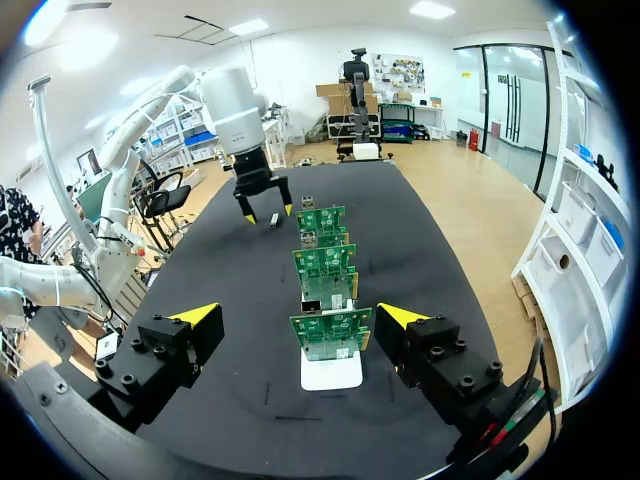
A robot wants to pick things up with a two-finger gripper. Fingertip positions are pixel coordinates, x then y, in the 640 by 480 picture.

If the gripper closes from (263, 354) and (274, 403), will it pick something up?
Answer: No

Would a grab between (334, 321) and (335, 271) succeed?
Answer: No

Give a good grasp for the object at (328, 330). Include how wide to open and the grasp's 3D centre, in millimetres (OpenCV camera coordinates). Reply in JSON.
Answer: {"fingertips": [[285, 318], [379, 325]], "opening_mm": 84, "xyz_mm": [22, 78, 170]}

